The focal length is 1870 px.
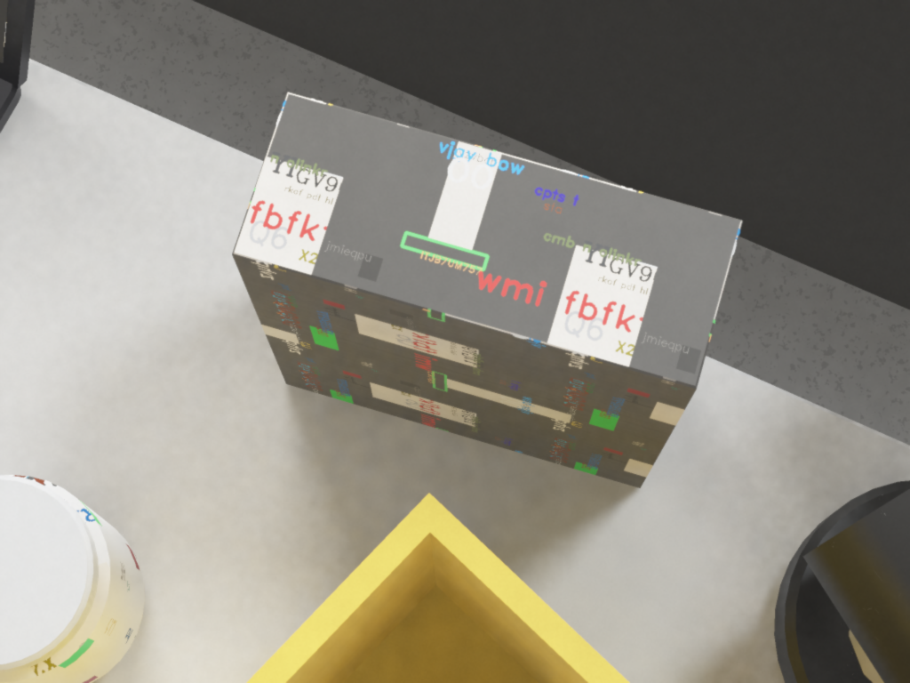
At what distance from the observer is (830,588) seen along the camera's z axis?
2.343 ft

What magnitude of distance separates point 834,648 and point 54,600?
0.323m

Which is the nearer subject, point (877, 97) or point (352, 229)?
point (352, 229)

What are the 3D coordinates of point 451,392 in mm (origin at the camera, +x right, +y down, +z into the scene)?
(-2, 21, 761)

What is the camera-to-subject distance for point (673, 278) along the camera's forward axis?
64.5 centimetres

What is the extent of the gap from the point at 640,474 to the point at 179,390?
0.213 m

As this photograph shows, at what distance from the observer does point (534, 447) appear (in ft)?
2.692

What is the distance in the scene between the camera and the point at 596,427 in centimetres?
74.2

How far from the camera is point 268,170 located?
65.5cm

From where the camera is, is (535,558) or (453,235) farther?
(535,558)

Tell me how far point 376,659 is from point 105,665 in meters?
0.117

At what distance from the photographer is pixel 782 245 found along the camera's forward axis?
4.895 feet

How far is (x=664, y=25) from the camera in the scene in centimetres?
121.2

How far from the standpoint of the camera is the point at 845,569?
698mm

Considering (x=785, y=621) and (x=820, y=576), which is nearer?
(x=820, y=576)

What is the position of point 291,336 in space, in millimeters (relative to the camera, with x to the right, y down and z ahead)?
(-66, -2, 749)

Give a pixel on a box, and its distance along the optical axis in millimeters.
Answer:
[481, 289], 645 millimeters

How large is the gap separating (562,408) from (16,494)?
0.709 ft
